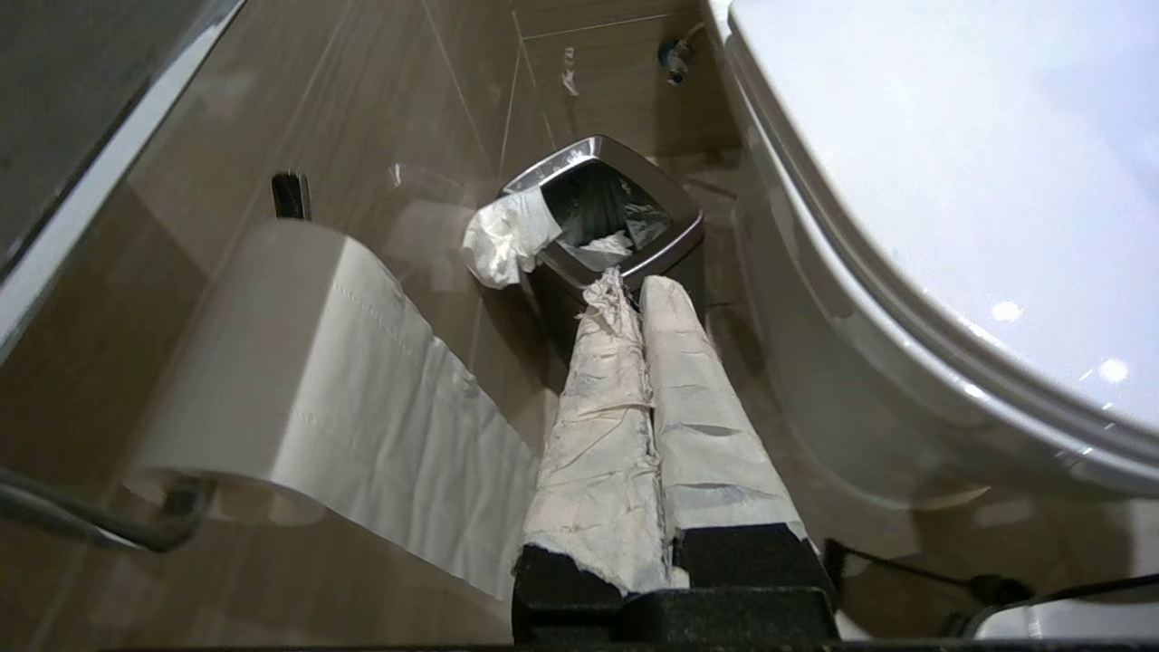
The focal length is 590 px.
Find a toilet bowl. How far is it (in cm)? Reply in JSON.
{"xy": [947, 211], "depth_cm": 38.0}
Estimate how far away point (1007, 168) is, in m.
0.390
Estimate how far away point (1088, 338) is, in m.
0.320
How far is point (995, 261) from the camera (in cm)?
35.5
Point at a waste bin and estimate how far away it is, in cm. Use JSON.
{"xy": [609, 193], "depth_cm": 76.7}
